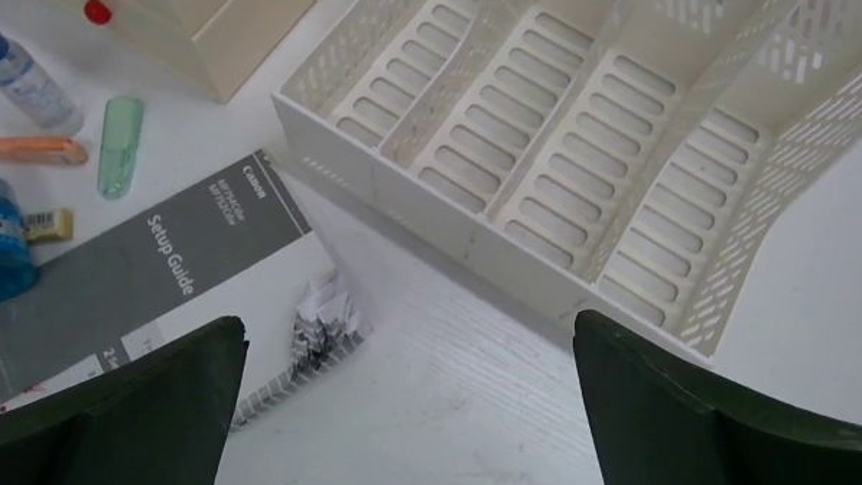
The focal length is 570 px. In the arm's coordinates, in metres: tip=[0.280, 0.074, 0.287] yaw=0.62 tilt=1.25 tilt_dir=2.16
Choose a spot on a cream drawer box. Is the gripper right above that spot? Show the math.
Cream drawer box: pixel (250, 23)
Going straight down, the gripper lands at: (399, 421)
Error right in the picture ≈ -0.117 m
Error up in the picture ≈ 0.292 m
Picture right, in the arm's axes = (cos(yaw), sin(yaw)) = (cos(0.62), sin(0.62)) = (0.814, 0.581)
Picture up, in the arm's axes = (-sin(yaw), cos(yaw)) = (-0.581, 0.814)
Move = error right · picture right + error up · picture up = -0.117 · (0.814, 0.581) + 0.292 · (-0.581, 0.814) = (-0.265, 0.170) m
Target = tip + move = (0.280, 0.074) + (-0.265, 0.170) = (0.015, 0.244) m
Distance to move = √((-0.265)² + 0.170²) = 0.315 m
Lined up (within 0.02 m)? 0.315 ≥ 0.02, so no
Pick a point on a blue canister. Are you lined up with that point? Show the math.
Blue canister: pixel (0, 270)
Going straight down, the gripper lands at: (399, 421)
Error right in the picture ≈ -0.263 m
Error up in the picture ≈ 0.092 m
Picture right, in the arm's axes = (cos(yaw), sin(yaw)) = (cos(0.62), sin(0.62)) = (0.814, 0.581)
Picture up, in the arm's axes = (-sin(yaw), cos(yaw)) = (-0.581, 0.814)
Move = error right · picture right + error up · picture up = -0.263 · (0.814, 0.581) + 0.092 · (-0.581, 0.814) = (-0.268, -0.078) m
Target = tip + move = (0.280, 0.074) + (-0.268, -0.078) = (0.012, -0.004) m
Distance to move = √((-0.268)² + (-0.078)²) = 0.279 m
Lined up (within 0.02 m)? 0.279 ≥ 0.02, so no
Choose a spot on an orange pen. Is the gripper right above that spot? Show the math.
Orange pen: pixel (32, 150)
Going straight down, the gripper lands at: (399, 421)
Error right in the picture ≈ -0.278 m
Error up in the picture ≈ 0.195 m
Picture right, in the arm's axes = (cos(yaw), sin(yaw)) = (cos(0.62), sin(0.62)) = (0.814, 0.581)
Picture up, in the arm's axes = (-sin(yaw), cos(yaw)) = (-0.581, 0.814)
Move = error right · picture right + error up · picture up = -0.278 · (0.814, 0.581) + 0.195 · (-0.581, 0.814) = (-0.340, -0.003) m
Target = tip + move = (0.280, 0.074) + (-0.340, -0.003) = (-0.060, 0.071) m
Distance to move = √((-0.340)² + (-0.003)²) = 0.340 m
Lined up (within 0.02 m)? 0.340 ≥ 0.02, so no
